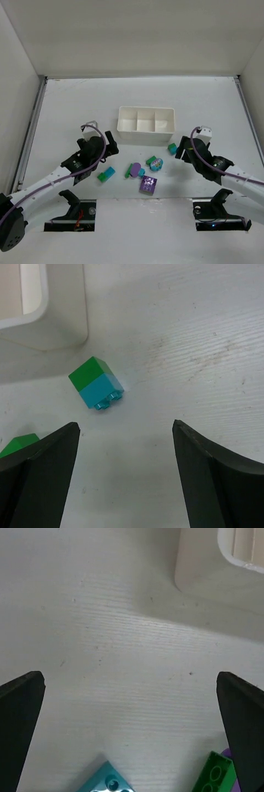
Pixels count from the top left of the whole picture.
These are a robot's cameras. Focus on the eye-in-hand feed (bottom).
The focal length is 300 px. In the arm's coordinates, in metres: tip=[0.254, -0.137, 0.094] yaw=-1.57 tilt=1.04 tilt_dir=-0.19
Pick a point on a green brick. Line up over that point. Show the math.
Green brick: at (208, 791)
Spot straight below the gripper: (102, 679)
Gap right in the picture ≈ 0.085 m
Gap up in the picture ≈ -0.091 m
Picture right, in the arm's axes = (cos(yaw), sin(yaw)) = (cos(-1.57), sin(-1.57)) = (0.001, -1.000)
Picture up, in the arm's axes = (-sin(yaw), cos(yaw)) = (1.000, 0.001)
Move = gap right · picture right + gap up · picture up = 0.085 · (0.001, -1.000) + (-0.091) · (1.000, 0.001) = (-0.091, -0.085) m
Goal = tip + move = (0.254, -0.137) + (-0.091, -0.085) = (0.163, -0.222) m
Length of the move = √((-0.091)² + (-0.085)²) = 0.125 m
Lined up already (within 0.02 m)? 0.125 ≥ 0.02, so no
